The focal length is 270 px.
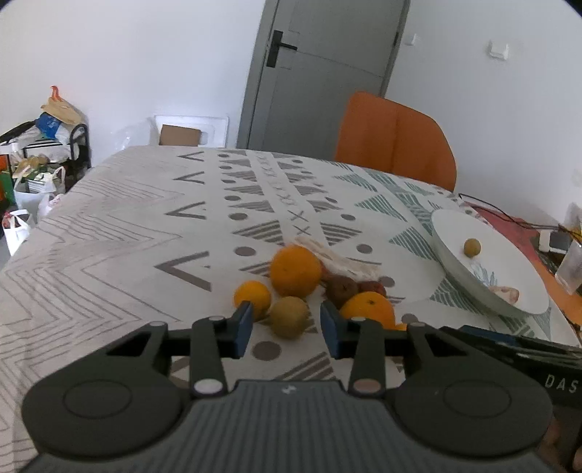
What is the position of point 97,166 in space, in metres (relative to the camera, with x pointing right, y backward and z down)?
(-0.277, -0.309, -0.110)

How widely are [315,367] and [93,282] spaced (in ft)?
0.549

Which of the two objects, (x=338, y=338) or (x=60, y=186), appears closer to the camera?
(x=338, y=338)

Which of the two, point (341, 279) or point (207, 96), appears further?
point (207, 96)

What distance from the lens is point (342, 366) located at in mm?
162

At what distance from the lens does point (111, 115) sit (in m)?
1.246

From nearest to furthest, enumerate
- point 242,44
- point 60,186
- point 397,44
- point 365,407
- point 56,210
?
point 365,407 → point 56,210 → point 60,186 → point 242,44 → point 397,44

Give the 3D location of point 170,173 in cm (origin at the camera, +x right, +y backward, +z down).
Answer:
(-15.5, -32.3, -9.1)

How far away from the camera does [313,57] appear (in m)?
1.320

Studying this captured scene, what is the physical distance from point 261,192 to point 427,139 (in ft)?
2.368

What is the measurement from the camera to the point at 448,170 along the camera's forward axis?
766 mm

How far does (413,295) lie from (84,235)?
1.016 ft

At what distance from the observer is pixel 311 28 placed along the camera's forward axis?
120.2 centimetres

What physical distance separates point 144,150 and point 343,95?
1.480m

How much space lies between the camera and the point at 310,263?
193 millimetres

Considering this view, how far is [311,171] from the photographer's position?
416 mm

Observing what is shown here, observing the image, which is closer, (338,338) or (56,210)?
(338,338)

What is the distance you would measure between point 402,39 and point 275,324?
1.911 meters

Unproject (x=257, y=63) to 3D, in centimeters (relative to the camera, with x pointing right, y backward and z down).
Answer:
(-17.4, -128.5, -101.8)

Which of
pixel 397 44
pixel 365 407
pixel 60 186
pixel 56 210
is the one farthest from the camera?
pixel 397 44

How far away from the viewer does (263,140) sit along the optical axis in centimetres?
158.6

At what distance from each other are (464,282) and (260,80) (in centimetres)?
152.8

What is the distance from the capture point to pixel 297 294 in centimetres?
19.0
